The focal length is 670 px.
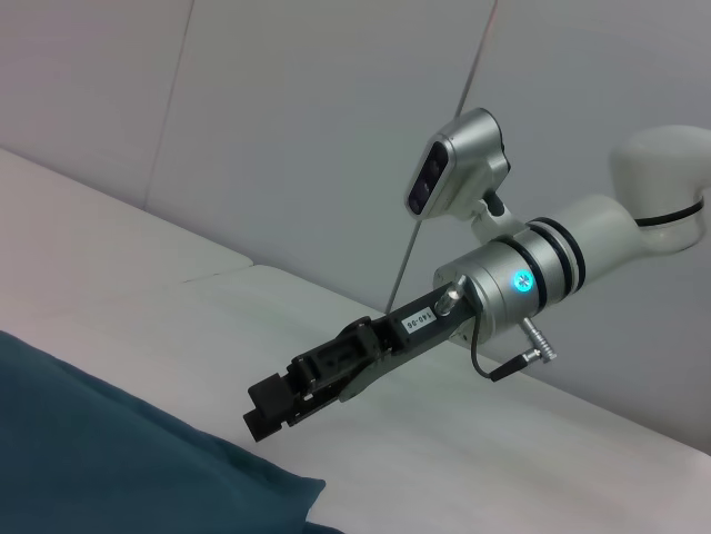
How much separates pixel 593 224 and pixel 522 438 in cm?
23.7

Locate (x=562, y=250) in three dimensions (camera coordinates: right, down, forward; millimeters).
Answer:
(146, -14, 463)

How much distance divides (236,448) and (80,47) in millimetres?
737

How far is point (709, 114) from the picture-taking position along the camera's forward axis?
72.0 centimetres

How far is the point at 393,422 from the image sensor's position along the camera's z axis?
0.566 meters

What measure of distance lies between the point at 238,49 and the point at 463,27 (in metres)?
0.292

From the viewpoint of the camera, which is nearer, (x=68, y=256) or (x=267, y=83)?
(x=68, y=256)

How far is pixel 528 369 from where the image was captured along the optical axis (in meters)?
0.818

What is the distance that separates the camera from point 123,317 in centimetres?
59.3

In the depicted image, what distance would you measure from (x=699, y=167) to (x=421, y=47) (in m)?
0.415

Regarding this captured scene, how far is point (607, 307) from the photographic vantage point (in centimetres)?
78.5

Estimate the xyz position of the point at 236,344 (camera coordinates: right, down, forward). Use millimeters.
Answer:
(-102, 66, 615)

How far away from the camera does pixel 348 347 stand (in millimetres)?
411

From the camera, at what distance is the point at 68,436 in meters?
0.404

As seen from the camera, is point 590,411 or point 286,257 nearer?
point 590,411

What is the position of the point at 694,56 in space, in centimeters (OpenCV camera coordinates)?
(36.4, -22.6, 71.7)

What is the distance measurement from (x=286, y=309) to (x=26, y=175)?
448mm

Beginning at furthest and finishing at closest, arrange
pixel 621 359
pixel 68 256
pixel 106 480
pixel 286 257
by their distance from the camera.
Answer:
1. pixel 286 257
2. pixel 621 359
3. pixel 68 256
4. pixel 106 480

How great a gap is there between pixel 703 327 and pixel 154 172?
720 millimetres

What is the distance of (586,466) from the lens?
60.6cm

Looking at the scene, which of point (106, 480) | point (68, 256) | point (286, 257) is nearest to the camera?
point (106, 480)

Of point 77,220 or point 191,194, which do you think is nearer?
point 77,220

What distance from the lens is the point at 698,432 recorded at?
775 mm
